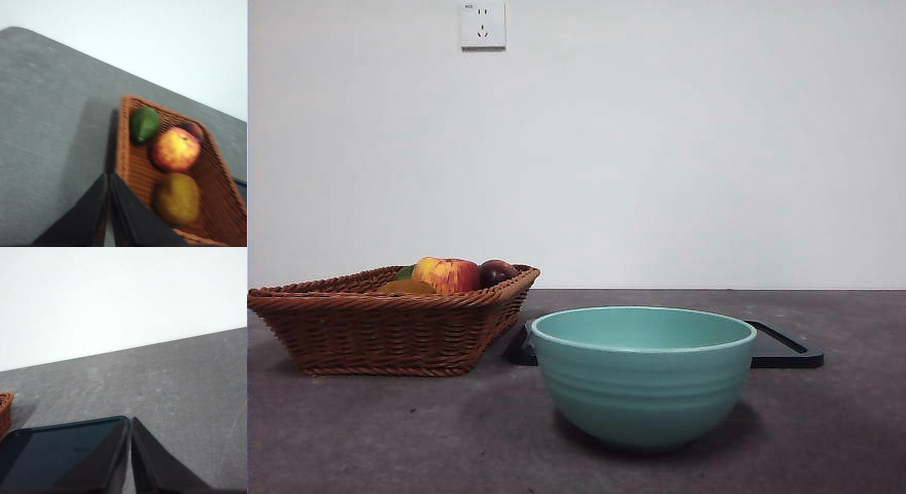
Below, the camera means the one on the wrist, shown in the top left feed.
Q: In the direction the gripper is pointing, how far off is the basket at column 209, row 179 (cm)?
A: 23 cm.
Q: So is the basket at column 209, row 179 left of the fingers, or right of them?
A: Right.
